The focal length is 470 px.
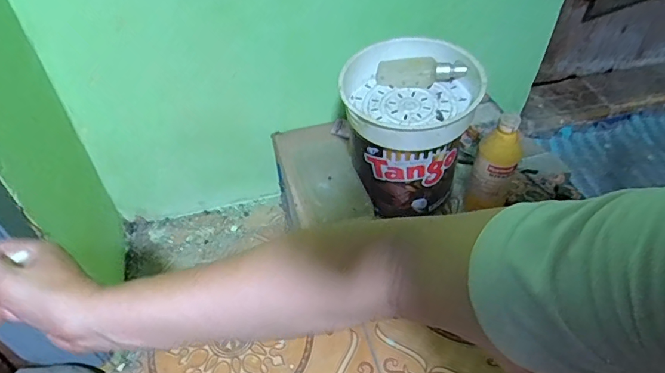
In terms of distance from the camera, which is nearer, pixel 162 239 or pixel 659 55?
pixel 162 239

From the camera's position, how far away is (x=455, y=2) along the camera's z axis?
834 millimetres

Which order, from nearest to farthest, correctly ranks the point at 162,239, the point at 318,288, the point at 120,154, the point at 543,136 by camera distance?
the point at 318,288, the point at 120,154, the point at 162,239, the point at 543,136

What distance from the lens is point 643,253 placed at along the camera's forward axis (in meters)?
0.22

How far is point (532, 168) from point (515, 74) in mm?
510

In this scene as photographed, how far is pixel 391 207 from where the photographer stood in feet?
2.12

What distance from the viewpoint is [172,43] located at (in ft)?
2.21

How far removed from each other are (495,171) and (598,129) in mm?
549

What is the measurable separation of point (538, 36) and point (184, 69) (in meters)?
0.74

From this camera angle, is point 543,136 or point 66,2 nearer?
point 66,2

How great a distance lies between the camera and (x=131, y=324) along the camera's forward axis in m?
0.37

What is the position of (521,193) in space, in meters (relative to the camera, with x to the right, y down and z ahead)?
(0.275, 0.010, 0.690)

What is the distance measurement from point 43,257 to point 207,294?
0.471 feet

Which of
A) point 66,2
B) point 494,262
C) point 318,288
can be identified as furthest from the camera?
point 66,2

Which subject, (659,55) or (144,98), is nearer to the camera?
(144,98)

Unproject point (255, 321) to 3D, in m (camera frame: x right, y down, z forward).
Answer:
(-0.061, 0.106, 0.371)

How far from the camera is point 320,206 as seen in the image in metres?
0.61

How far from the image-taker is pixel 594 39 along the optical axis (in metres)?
1.01

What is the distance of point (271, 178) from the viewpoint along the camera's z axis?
2.959 ft

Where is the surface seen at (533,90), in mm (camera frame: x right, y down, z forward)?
(440, -211, 1035)

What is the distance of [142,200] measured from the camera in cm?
84.4

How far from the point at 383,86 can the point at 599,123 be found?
635mm

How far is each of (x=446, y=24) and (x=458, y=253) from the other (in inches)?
27.43
